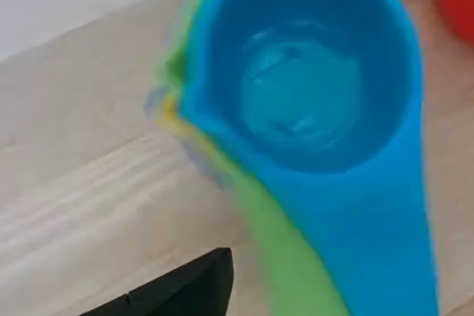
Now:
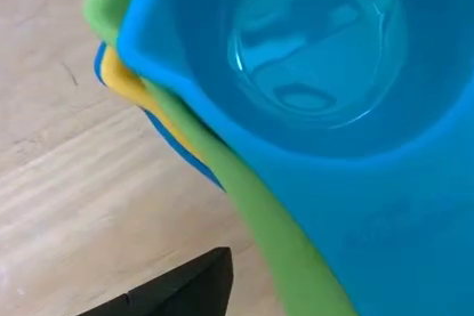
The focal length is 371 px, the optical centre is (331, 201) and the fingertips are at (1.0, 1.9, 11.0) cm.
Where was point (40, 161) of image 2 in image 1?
[84, 170]
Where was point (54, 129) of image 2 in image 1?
[96, 145]
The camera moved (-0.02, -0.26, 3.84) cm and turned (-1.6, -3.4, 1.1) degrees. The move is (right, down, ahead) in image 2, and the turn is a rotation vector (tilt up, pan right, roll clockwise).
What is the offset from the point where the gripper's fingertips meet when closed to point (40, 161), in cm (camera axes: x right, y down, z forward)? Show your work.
In image 1: (84, 170)
Lens distortion: small
With the camera's turn undone = (84, 170) rotated by (1.6, 3.4, -1.1) degrees = (113, 165)
Parallax in x = 113 − 40 = 73 px
Pixels from centre = 113 − 331 = -218 px
Depth = (focal length × move right − pixels from centre × move ahead) ÷ parallax = (371 × (-0.02) − (-218) × 3.84) ÷ 73 = (-7.42 − (-837.12)) ÷ 73 = 829.7 ÷ 73 = 11.4 cm
Right of the camera ≈ -9.1 cm
Down from the camera ≈ -1.2 cm
Offset = (right, down, depth) − fingertips = (-9.1, -1.2, 11.4) − (1.0, 1.9, 11.0) = (-10.1, -3.1, 0.4) cm
Between the fingers? no
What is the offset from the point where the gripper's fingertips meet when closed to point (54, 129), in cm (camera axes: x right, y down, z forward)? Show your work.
In image 1: (96, 145)
Lens distortion: small
With the camera's turn undone = (96, 145) rotated by (1.6, 3.4, -1.1) degrees = (124, 141)
Parallax in x = 124 − 54 = 70 px
Pixels from centre = 124 − 331 = -207 px
Depth = (focal length × move right − pixels from centre × move ahead) ÷ parallax = (371 × (-0.02) − (-207) × 3.84) ÷ 70 = (-7.42 − (-794.88)) ÷ 70 = 787.46 ÷ 70 = 11.2 cm
Right of the camera ≈ -8.5 cm
Down from the camera ≈ -2.2 cm
Offset = (right, down, depth) − fingertips = (-8.5, -2.2, 11.2) − (1.0, 1.9, 11.0) = (-9.5, -4.1, 0.2) cm
Between the fingers? no
